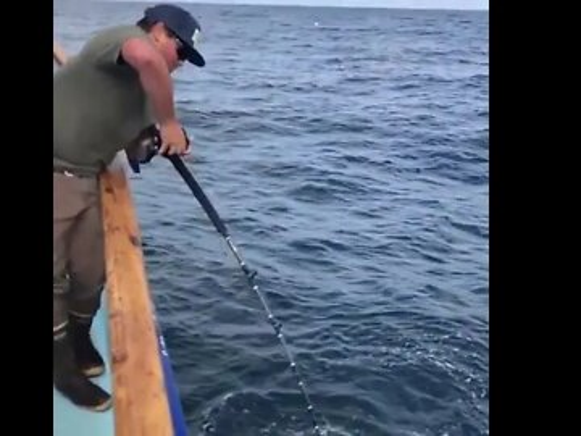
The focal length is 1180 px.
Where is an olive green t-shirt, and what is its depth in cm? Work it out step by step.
Position in the image: (97, 104)
Endpoints: (79, 170), (118, 26)
Span in the image = √((118 − 79)² + (170 − 26)²) = 149 px
Actual span ≈ 54.1 cm
Distance = focal length × actual span ÷ span in the image = 1180 × 54.1 ÷ 149 = 428.4 cm
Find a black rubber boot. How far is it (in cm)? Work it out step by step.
Position in the image: (76, 380)
Endpoints: (54, 339), (99, 410)
Span in the image = √((99 − 54)² + (410 − 339)²) = 84 px
Actual span ≈ 31.1 cm
Distance = focal length × actual span ÷ span in the image = 1180 × 31.1 ÷ 84 = 436.9 cm
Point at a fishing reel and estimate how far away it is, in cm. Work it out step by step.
Position in the image: (147, 147)
Endpoints: (128, 159), (183, 128)
Span in the image = √((183 − 128)² + (159 − 128)²) = 63 px
Actual span ≈ 23.2 cm
Distance = focal length × actual span ÷ span in the image = 1180 × 23.2 ÷ 63 = 434.5 cm
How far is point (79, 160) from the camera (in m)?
4.33
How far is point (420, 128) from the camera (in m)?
5.32
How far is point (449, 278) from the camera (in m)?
5.12
